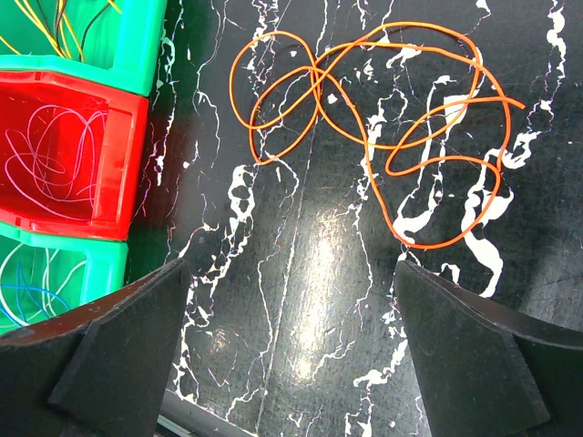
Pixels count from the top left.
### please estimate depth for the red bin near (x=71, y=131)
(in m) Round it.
0.37 m.

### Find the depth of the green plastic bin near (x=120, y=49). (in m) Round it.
0.27 m.

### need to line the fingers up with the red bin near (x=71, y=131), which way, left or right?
Left.

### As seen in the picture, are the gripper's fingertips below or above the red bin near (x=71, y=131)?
Below.

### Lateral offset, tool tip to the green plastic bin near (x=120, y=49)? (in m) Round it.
Left 0.13 m.

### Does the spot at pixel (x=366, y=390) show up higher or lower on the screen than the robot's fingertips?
Lower.

